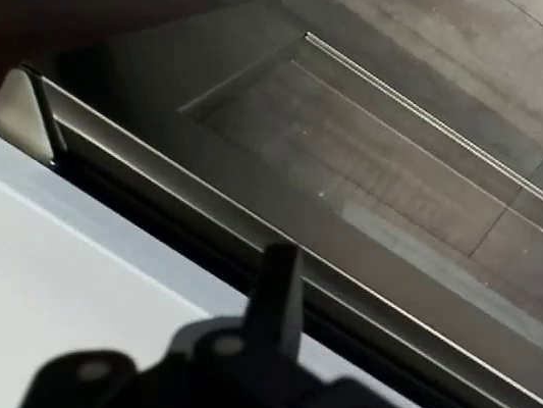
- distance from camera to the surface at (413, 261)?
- 22.1 inches
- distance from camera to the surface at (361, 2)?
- 46.1 inches
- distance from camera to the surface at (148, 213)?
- 17.9 inches
